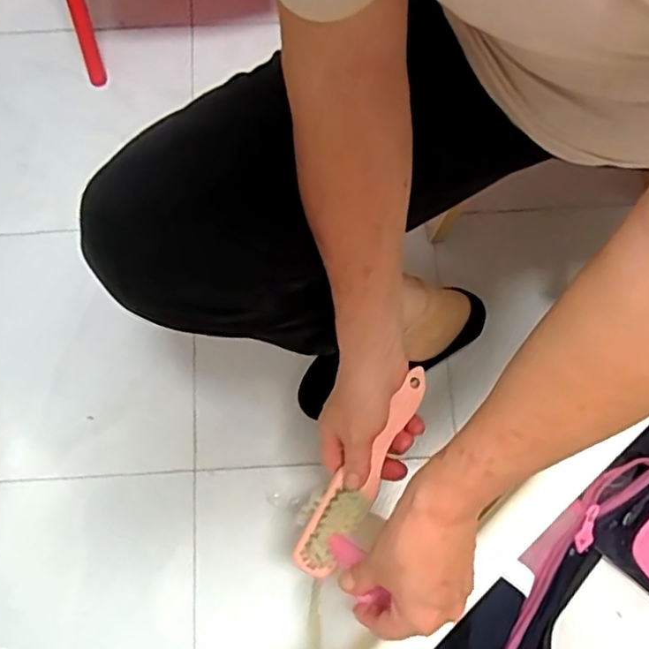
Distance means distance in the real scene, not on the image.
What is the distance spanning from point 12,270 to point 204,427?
12.43 inches

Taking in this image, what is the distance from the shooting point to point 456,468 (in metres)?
0.33

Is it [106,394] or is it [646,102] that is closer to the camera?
[646,102]

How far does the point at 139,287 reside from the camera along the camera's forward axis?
38.5 centimetres

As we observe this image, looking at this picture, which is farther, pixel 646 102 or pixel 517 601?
pixel 517 601

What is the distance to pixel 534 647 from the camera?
1.684 ft

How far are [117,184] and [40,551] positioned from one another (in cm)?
46.5

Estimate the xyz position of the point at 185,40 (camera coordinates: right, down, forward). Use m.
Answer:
(-0.189, -0.388, 0.817)

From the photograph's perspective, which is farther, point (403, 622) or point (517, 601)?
point (517, 601)

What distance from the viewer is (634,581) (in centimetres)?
55.3

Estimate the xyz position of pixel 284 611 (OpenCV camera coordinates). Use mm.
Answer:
(-42, 306, 648)

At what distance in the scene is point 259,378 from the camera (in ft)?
2.31

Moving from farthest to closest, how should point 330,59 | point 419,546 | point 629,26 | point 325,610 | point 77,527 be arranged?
point 77,527 > point 325,610 > point 419,546 > point 330,59 > point 629,26

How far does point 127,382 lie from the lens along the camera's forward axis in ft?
2.33

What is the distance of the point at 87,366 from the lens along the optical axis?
714 mm

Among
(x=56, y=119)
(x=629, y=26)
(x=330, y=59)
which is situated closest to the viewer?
(x=629, y=26)

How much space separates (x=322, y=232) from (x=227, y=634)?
47.5 cm

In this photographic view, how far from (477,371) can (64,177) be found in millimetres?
583

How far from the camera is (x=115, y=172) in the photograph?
0.39 meters

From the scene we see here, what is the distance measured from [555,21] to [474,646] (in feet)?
1.52

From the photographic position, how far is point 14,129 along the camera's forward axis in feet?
2.54

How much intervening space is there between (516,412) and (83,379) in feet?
1.82

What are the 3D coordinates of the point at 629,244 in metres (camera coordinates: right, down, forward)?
(0.129, -0.034, 0.257)
